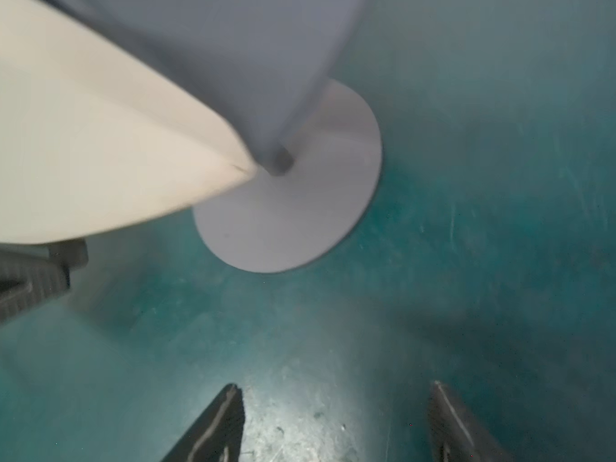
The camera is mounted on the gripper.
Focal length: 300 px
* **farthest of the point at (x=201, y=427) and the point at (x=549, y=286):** the point at (x=549, y=286)
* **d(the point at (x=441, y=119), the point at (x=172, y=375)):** 9 inches
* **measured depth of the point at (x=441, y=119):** 7 inches
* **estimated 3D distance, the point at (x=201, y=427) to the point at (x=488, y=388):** 5 inches
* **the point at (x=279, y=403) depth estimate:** 6 inches
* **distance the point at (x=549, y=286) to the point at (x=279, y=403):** 6 inches
